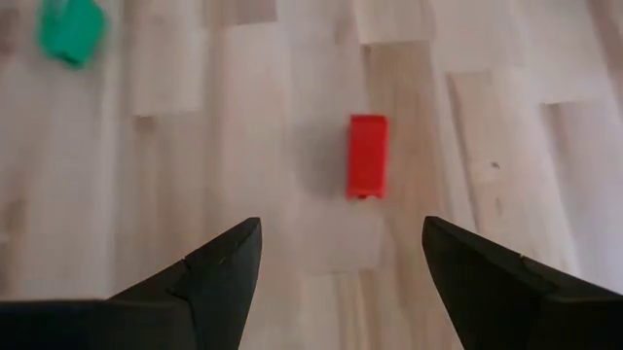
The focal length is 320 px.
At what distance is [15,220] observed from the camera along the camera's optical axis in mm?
153

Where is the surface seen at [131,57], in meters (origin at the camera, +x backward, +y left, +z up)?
(-0.172, 0.102, 0.065)

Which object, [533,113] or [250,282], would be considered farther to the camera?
[533,113]

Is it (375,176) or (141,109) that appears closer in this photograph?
(375,176)

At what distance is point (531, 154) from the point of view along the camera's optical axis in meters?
0.161

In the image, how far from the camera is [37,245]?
0.495ft

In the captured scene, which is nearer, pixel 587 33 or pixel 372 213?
pixel 372 213

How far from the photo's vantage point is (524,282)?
0.206 ft

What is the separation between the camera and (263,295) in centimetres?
14.7

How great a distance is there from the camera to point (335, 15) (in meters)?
0.178

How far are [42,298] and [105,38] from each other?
0.453 feet

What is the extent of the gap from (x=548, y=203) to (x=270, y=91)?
0.153 m

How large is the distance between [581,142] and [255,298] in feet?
0.604

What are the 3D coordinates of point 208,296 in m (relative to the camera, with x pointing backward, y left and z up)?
(-0.065, 0.022, -0.025)

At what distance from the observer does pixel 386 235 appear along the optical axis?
0.153 meters

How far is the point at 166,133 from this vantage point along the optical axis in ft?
0.534

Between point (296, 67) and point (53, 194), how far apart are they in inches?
5.52

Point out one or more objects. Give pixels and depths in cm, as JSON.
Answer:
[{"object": "green stapler", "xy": [70, 29], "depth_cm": 16.0}, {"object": "small red stapler", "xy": [366, 157], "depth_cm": 14.3}]
